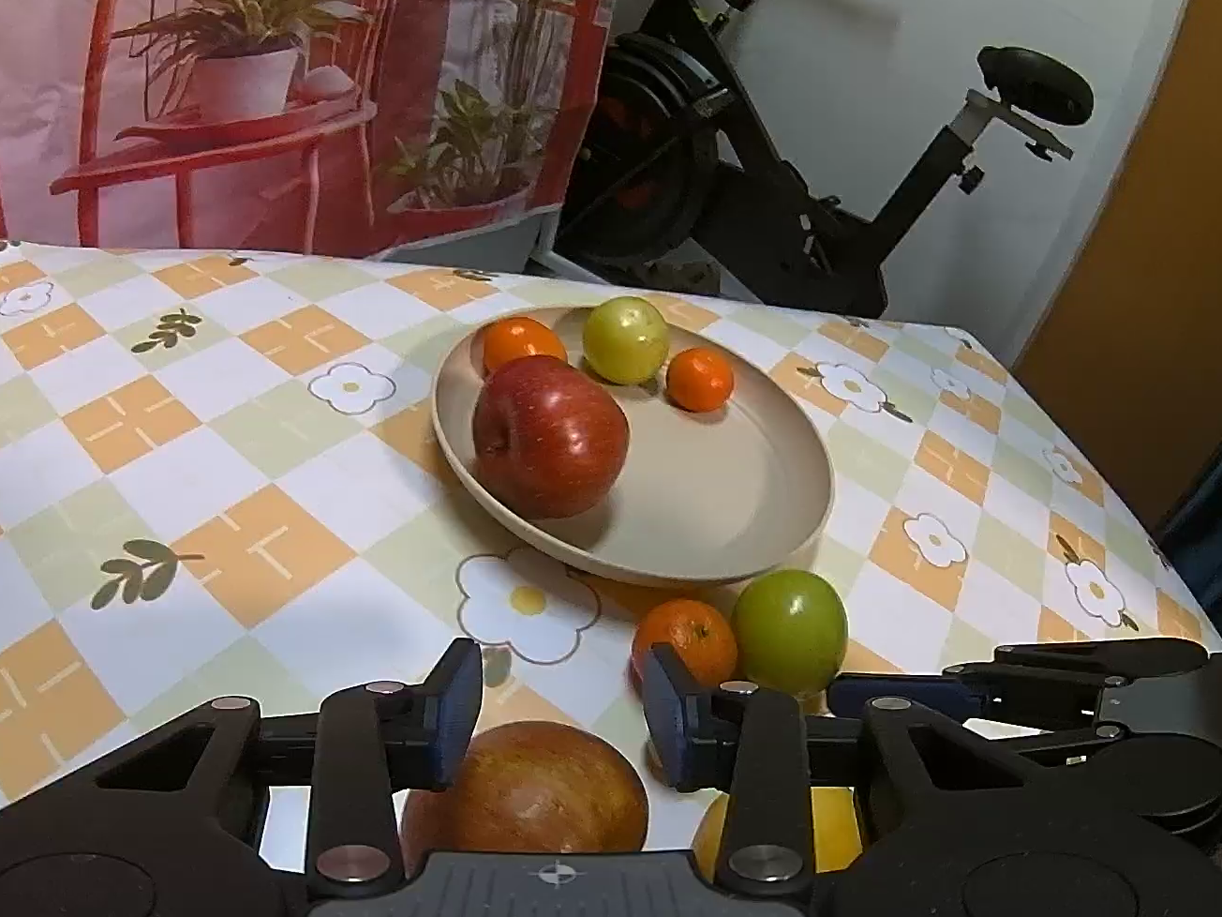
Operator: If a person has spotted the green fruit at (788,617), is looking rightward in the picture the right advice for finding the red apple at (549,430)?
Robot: No.
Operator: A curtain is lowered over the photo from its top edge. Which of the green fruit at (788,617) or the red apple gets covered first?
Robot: The red apple.
